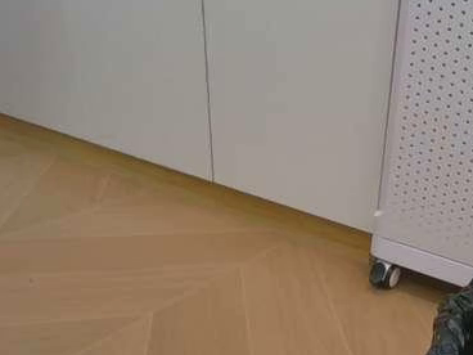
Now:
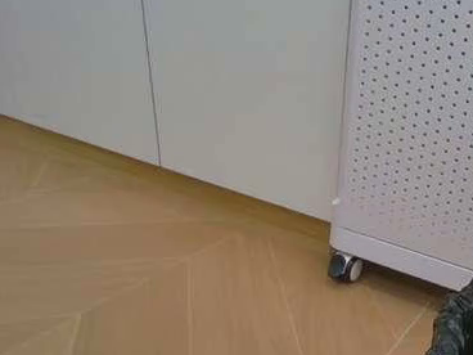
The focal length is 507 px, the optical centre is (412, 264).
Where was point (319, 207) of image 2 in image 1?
[361, 219]
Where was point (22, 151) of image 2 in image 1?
[84, 167]
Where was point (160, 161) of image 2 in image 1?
[212, 177]
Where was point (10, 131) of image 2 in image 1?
[72, 150]
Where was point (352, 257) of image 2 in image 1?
[392, 265]
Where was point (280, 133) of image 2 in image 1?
[327, 152]
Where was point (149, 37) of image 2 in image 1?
[209, 66]
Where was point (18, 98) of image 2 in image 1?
[85, 120]
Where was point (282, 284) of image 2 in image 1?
[327, 290]
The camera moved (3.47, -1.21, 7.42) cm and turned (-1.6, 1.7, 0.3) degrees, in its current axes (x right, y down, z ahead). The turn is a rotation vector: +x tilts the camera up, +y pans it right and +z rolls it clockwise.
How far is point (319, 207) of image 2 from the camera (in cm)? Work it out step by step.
Match in image 1: (361, 219)
Lens distortion: small
With the camera's turn undone = (361, 219) rotated by (1.6, -1.7, -0.3) degrees = (345, 205)
Disparity in x = 345 - 319 = 26 px
Pixels from centre = 345 - 412 = -67 px
Depth = (focal length * move right - pixels from centre * move ahead) / disparity = (507 * 3.47 - (-67) * 7.42) / 26 = (1759.29 - (-497.14)) / 26 = 2256.43 / 26 = 86.8 cm
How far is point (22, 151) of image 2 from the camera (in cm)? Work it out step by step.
Match in image 1: (84, 167)
Lens distortion: too large to triangulate
Depth ~ 114.9 cm
